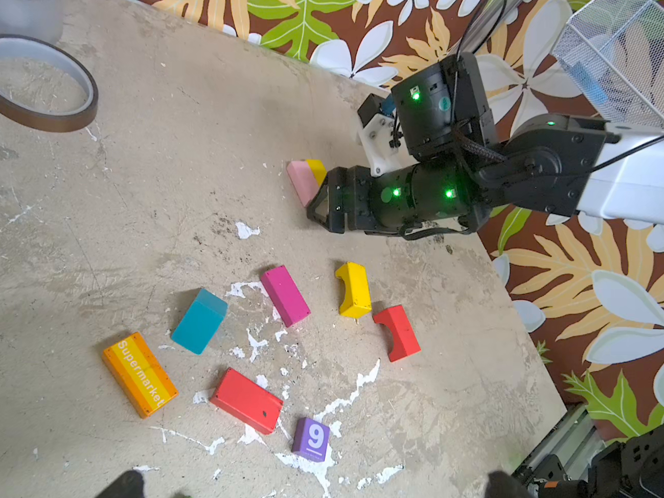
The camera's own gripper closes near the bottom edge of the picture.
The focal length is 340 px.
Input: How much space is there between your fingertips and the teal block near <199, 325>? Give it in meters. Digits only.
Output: 0.233
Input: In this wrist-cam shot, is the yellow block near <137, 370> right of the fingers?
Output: no
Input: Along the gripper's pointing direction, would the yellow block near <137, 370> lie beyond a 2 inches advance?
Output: yes
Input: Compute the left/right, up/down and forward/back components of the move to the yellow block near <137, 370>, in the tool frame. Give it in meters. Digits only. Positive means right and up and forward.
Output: [-0.133, -0.077, 0.153]
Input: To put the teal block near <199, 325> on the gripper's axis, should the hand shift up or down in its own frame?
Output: down
